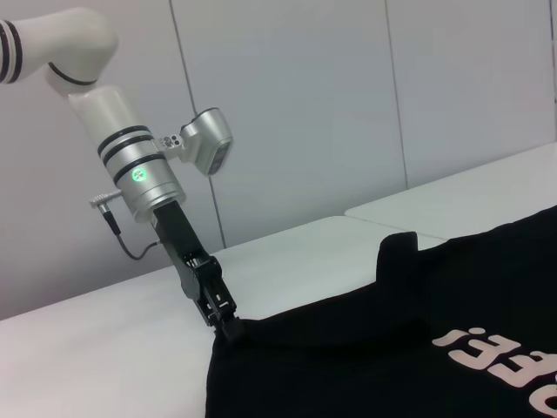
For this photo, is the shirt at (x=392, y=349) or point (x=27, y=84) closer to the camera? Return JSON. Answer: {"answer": "shirt at (x=392, y=349)"}
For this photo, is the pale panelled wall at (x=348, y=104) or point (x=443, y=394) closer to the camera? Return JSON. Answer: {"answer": "point (x=443, y=394)"}
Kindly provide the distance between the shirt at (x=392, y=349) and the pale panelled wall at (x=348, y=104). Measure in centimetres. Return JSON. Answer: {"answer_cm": 60.1}
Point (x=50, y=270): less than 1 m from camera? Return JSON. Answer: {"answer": true}
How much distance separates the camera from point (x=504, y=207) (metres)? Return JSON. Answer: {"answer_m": 0.815}
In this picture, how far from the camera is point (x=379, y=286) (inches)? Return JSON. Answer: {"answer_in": 23.1}
